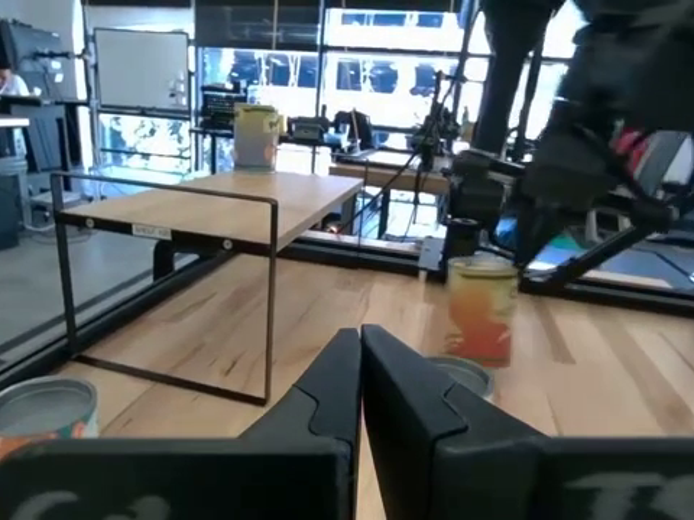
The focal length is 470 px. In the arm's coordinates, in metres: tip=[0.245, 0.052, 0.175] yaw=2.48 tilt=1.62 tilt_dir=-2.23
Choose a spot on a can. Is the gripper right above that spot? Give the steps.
Can: at (44, 409)
Spot straight below the gripper: below the picture
Gap right in the picture ≈ -0.180 m
Gap up in the picture ≈ 0.169 m
Picture right, in the arm's axes = (cos(yaw), sin(yaw)) = (cos(2.48), sin(2.48)) = (-0.789, 0.614)
Picture up, in the arm's axes = (-sin(yaw), cos(yaw)) = (-0.614, -0.789)
Move = gap right × picture right + gap up × picture up = -0.180 × (-0.789, 0.614) + 0.169 × (-0.614, -0.789) = (0.038, -0.244) m
Goal = tip + move = (0.245, 0.052) + (0.038, -0.244) = (0.283, -0.192) m
Length of the move = √(0.038² + (-0.244)²) = 0.247 m
Lined up (within 0.02 m)? 0.247 ≥ 0.02, so no
